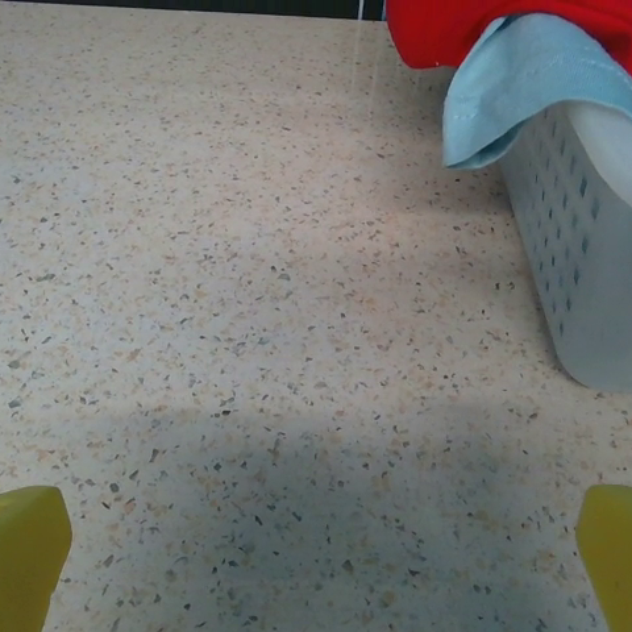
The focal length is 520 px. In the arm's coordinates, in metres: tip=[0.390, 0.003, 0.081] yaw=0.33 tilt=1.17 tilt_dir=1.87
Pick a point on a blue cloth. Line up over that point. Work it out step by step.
Blue cloth: pixel (529, 62)
Spot straight below the gripper: (305, 601)
Error right in the picture ≈ 0.055 m
Error up in the picture ≈ 0.108 m
Picture right, in the arm's axes = (cos(yaw), sin(yaw)) = (cos(0.33), sin(0.33)) = (0.946, 0.324)
Picture up, in the arm's axes = (-sin(yaw), cos(yaw)) = (-0.324, 0.946)
Move = error right × picture right + error up × picture up = 0.055 × (0.946, 0.324) + 0.108 × (-0.324, 0.946) = (0.017, 0.120) m
Goal = tip + move = (0.390, 0.003) + (0.017, 0.120) = (0.407, 0.123) m
Length of the move = √(0.017² + 0.120²) = 0.121 m
Lined up before the move (within 0.02 m)? 0.121 ≥ 0.02, so no
